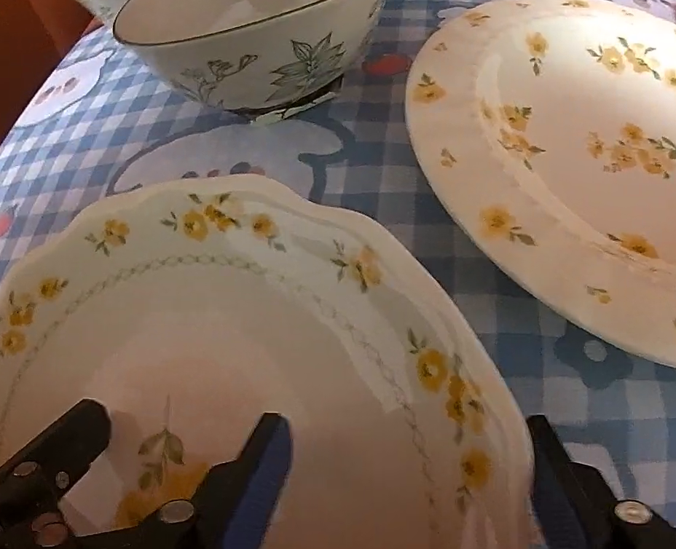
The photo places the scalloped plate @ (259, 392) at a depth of 13.4cm.
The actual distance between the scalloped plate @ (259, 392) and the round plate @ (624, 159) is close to 17.0cm.
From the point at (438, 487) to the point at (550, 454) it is 3.2cm.
